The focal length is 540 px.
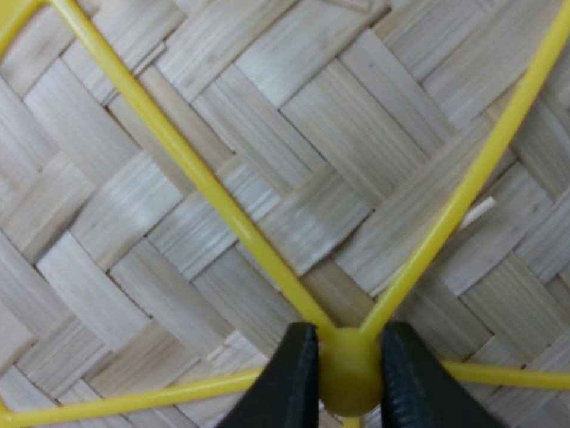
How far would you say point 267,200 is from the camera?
12.8 centimetres

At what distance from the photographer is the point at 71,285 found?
0.139 metres

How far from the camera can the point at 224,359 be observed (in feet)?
0.449

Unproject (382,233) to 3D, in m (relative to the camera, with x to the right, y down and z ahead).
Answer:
(0.023, 0.005, 0.125)

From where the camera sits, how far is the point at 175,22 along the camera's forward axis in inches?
4.94

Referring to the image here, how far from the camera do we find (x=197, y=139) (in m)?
0.128

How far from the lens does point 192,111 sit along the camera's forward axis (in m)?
0.128

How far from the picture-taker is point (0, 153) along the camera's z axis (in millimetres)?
136

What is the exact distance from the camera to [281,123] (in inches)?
4.91

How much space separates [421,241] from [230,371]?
2.28 inches

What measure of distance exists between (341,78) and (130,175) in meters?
0.055

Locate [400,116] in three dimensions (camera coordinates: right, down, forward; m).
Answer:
(0.026, -0.022, 0.122)

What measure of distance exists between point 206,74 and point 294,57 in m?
0.021

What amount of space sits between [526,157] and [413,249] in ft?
0.112

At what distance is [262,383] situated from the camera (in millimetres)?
89

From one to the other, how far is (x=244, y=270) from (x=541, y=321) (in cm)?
7.3

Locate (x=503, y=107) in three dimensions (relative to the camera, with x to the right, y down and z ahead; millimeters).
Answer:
(49, -24, 119)

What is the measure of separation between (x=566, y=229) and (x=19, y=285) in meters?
0.134
